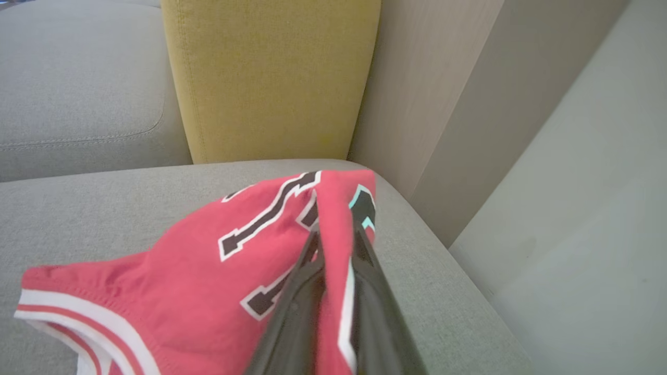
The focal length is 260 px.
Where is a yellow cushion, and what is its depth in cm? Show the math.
Position in the image: (270, 78)
Edges: (174, 81), (366, 81)
Size in pixels = 366 − 174 = 192 px
True size ≈ 29.3 cm
Distance = focal length × true size / size in pixels = 260 × 29.3 / 192 = 39.7 cm
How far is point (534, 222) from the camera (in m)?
0.433
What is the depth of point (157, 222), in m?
0.249
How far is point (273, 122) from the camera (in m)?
0.414
